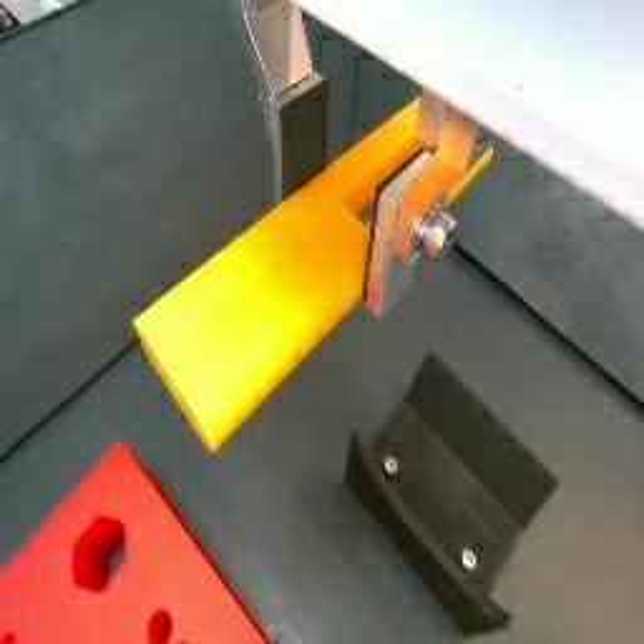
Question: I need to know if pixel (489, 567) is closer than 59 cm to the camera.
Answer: yes

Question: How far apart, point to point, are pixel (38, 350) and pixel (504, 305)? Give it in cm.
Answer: ~44.0 cm

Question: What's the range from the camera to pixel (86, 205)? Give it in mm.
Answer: ~349 mm

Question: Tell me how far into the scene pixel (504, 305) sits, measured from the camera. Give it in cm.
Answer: ~40.3 cm

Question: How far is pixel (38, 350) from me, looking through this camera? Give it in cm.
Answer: ~33.9 cm

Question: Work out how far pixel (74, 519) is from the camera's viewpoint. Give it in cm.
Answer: ~26.7 cm

